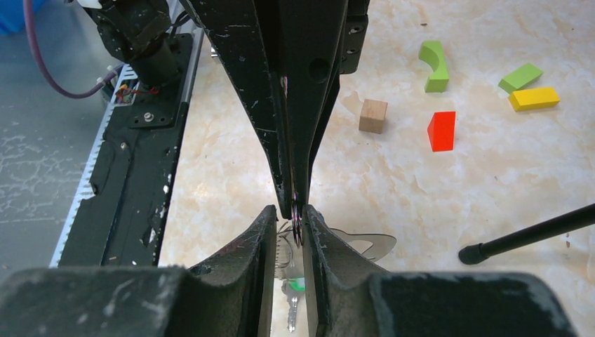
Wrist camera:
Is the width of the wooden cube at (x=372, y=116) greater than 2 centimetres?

yes

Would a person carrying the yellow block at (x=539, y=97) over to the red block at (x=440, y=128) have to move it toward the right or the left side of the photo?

left

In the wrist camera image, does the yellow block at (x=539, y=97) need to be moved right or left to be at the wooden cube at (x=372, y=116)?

left

